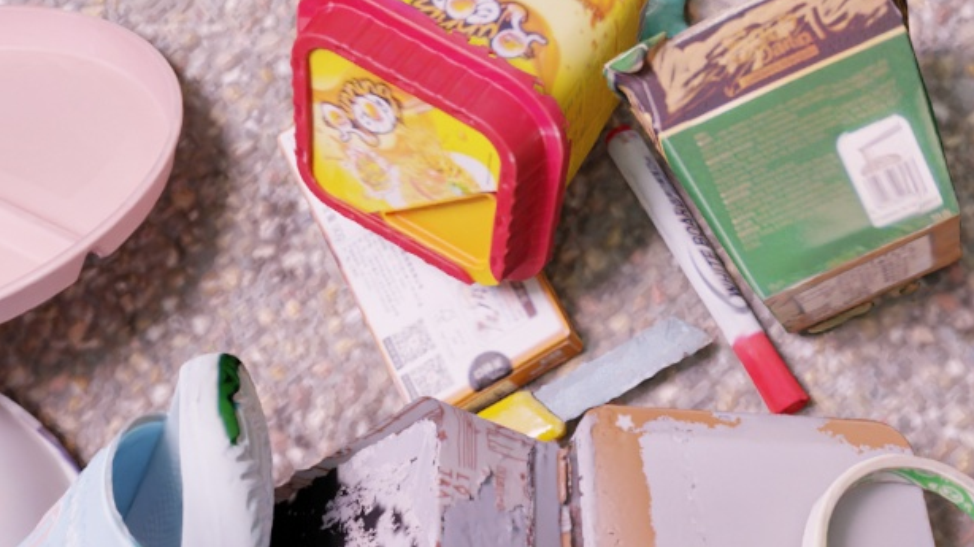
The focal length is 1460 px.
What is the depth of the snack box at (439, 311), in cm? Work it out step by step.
Opposite edges: (299, 176), (411, 402)
Physical span ≈ 10.8 cm
Apparent span = √((411 - 299)² + (402 - 176)²) = 252 px
Depth = focal length × physical span / apparent span = 1460 × 10.8 / 252 = 62.6 cm
